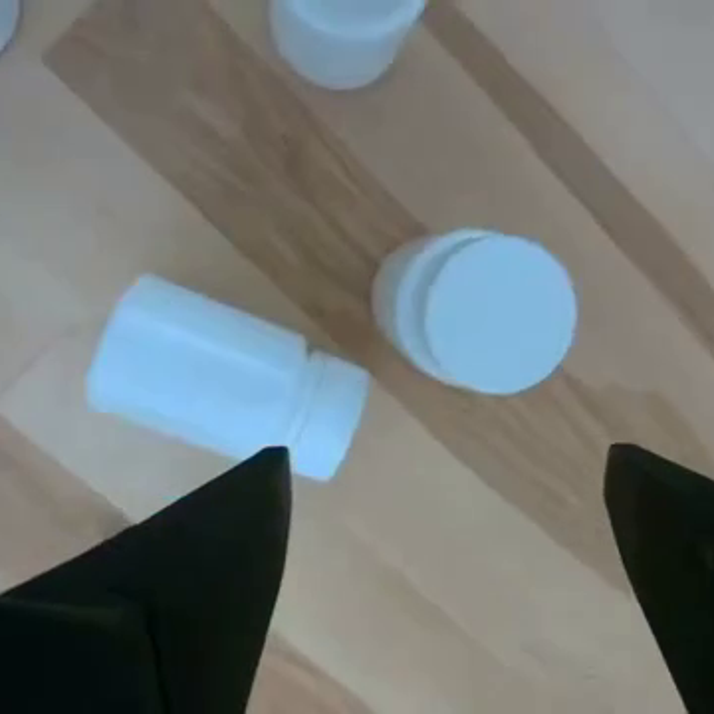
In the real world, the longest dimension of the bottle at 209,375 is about 2.7 inches.
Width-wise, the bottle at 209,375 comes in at 1.5 inches.
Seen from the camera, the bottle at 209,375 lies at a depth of 6.6 inches.
